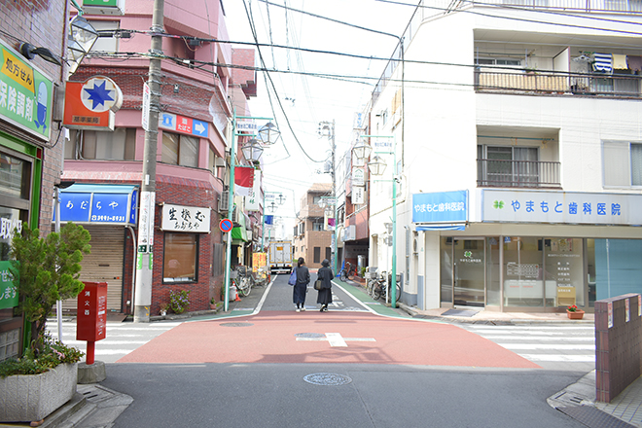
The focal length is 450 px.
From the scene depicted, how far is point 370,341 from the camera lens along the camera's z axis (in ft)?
32.8

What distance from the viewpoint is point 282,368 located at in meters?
7.41

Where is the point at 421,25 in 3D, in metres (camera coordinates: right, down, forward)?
(3.96, -7.41, 17.69)

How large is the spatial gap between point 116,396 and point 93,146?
11054 mm

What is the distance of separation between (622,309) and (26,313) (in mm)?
8035

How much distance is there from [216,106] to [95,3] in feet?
28.6

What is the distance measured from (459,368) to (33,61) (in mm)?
8211

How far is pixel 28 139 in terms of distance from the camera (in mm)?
6035

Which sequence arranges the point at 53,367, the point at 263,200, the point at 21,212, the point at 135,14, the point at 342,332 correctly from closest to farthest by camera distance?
1. the point at 53,367
2. the point at 21,212
3. the point at 342,332
4. the point at 135,14
5. the point at 263,200

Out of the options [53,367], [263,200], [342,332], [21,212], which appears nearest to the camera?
[53,367]

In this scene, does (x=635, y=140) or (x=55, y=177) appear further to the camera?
(x=635, y=140)

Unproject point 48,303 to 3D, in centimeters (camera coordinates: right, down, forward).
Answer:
(-309, 101, 509)

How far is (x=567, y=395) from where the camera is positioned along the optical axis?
6602mm

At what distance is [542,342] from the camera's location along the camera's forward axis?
1085 centimetres

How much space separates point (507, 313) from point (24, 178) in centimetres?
1470

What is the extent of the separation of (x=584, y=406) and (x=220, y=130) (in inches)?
612

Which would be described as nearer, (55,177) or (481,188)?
(55,177)

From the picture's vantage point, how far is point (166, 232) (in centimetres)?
1457

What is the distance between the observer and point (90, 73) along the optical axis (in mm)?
14469

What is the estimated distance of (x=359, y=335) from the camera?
1086 centimetres

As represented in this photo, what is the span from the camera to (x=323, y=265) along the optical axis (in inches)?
635

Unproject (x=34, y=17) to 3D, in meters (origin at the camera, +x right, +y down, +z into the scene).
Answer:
(-4.01, -2.76, 6.30)

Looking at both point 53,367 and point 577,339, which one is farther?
point 577,339
